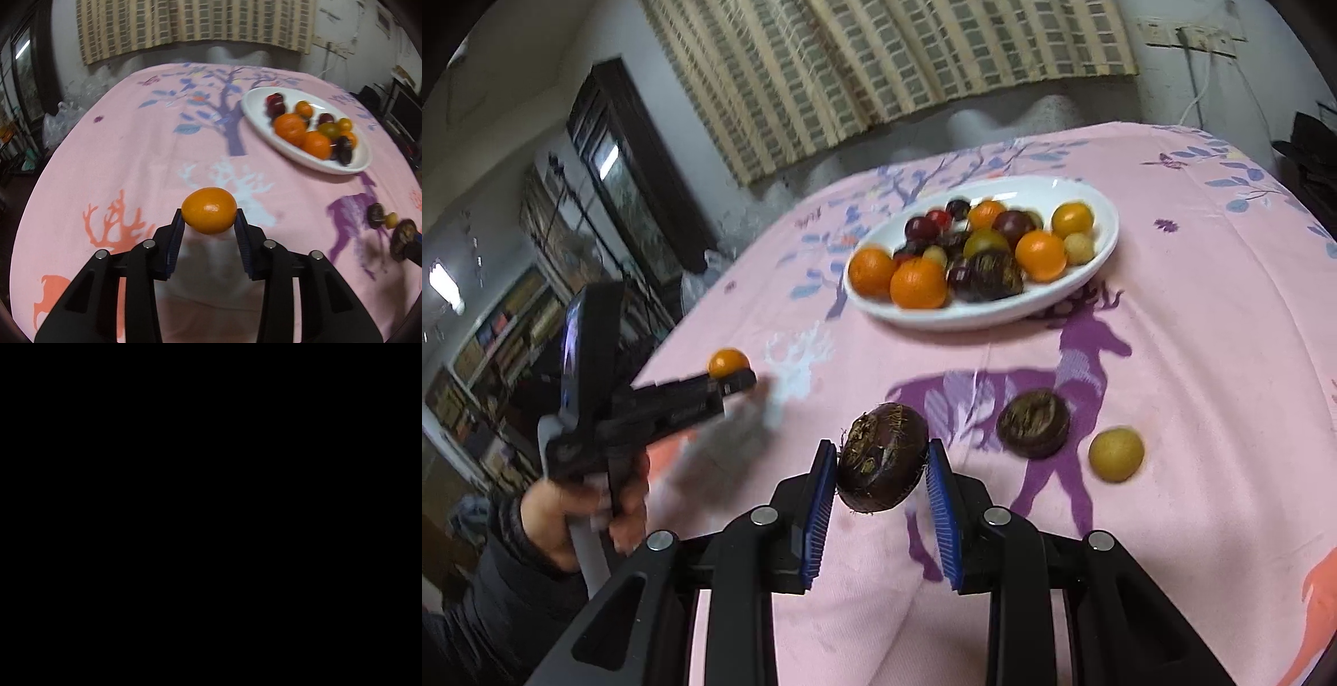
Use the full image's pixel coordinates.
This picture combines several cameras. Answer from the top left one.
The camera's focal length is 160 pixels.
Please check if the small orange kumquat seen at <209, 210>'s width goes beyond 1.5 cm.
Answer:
Yes.
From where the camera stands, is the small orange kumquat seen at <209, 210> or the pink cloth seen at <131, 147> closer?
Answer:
The small orange kumquat.
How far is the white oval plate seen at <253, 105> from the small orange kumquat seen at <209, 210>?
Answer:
Around 23.3 cm.
